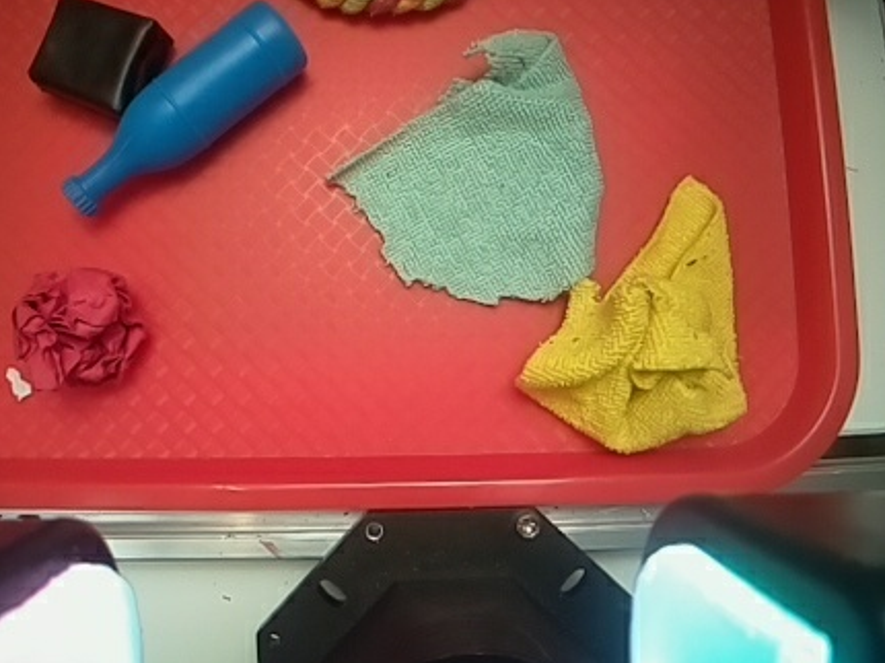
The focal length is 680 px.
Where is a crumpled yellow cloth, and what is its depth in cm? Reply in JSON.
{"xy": [651, 328], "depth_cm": 24.4}
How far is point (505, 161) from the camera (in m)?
0.271
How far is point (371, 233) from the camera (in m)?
0.281
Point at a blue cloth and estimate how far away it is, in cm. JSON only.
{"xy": [492, 178], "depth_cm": 27.1}
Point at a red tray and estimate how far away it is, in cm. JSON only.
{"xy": [355, 410], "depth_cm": 27.6}
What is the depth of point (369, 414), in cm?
27.6
